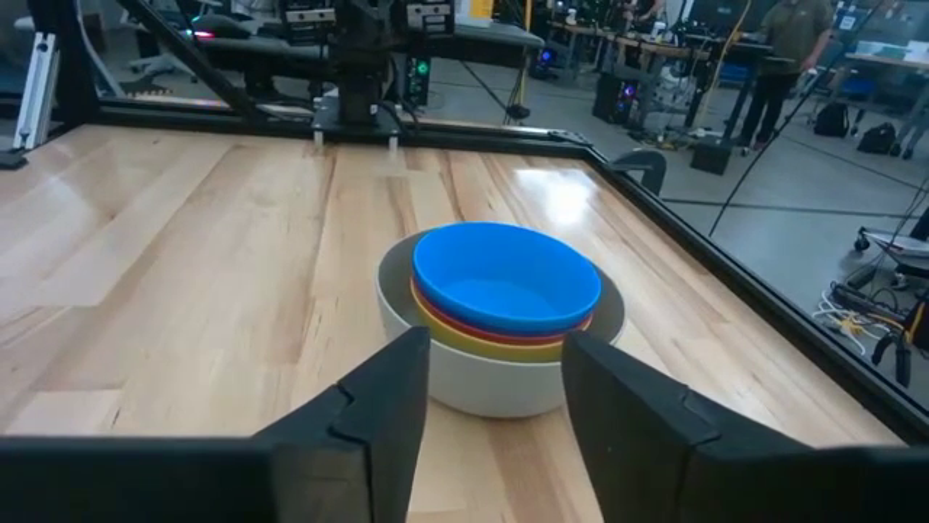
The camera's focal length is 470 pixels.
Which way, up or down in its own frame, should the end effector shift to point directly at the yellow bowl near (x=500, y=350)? For pointing at the yellow bowl near (x=500, y=350), the required vertical shift in the gripper's frame is down.
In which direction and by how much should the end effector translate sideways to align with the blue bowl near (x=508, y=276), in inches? 1.0 inches right to line up with the blue bowl near (x=508, y=276).
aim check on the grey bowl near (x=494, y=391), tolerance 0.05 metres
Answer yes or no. no
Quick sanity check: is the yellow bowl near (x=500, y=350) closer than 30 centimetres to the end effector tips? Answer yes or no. yes
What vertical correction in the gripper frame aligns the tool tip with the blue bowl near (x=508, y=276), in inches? The up/down offset of the blue bowl near (x=508, y=276) from the tool axis, in the gripper's own frame, is 3.0 inches down.
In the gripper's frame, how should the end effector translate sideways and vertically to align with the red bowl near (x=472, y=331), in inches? In gripper coordinates, pointing the fingers straight at the red bowl near (x=472, y=331) calls for a shift of 0.2 inches left and 2.6 inches down.
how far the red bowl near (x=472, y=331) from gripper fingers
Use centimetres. That's about 14.7 centimetres.
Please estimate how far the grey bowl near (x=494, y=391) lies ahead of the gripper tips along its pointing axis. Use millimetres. I'd say 120 millimetres.
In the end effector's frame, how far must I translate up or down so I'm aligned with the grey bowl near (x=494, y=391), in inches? The gripper's vertical error to the grey bowl near (x=494, y=391), expressed in its own frame, is 3.8 inches down.
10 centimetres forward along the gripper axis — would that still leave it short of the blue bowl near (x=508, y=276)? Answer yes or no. yes
